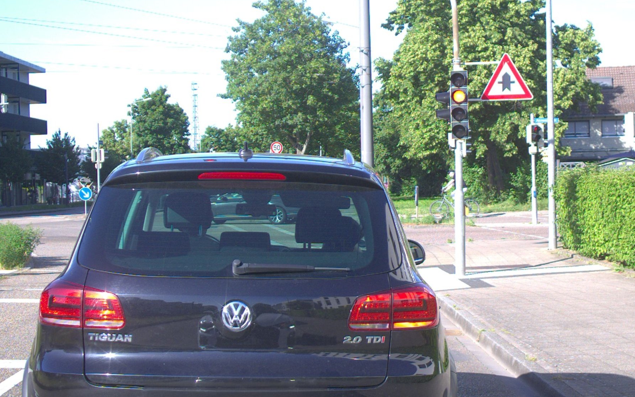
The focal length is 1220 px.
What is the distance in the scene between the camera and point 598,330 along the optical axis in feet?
39.1

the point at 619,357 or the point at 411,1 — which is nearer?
the point at 619,357

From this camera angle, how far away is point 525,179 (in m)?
50.7

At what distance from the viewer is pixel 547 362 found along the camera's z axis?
9.89 m

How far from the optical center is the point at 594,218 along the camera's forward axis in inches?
829

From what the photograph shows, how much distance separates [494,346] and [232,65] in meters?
59.6

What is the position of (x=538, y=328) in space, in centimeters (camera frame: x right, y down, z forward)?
(220, 128, 1220)

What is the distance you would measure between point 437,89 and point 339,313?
148 ft

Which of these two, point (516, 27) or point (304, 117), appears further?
point (304, 117)

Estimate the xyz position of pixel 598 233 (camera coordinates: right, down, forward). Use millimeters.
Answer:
(4829, 602, 21073)

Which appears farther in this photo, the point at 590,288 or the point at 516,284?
the point at 516,284

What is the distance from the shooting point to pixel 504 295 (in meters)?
15.6

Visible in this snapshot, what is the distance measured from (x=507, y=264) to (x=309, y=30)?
4694cm

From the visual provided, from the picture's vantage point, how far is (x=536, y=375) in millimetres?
9461

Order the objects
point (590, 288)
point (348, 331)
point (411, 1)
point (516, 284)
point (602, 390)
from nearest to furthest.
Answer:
1. point (348, 331)
2. point (602, 390)
3. point (590, 288)
4. point (516, 284)
5. point (411, 1)

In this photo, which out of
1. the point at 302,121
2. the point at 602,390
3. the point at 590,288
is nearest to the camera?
the point at 602,390

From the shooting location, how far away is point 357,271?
4715 millimetres

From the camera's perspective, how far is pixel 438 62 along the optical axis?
160 feet

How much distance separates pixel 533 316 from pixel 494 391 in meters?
4.14

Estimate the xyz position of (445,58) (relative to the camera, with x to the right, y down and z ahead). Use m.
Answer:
(5.10, -5.53, 48.74)

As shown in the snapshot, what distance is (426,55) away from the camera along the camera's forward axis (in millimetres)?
48988

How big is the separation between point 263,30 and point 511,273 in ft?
163

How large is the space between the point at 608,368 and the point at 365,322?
5181mm
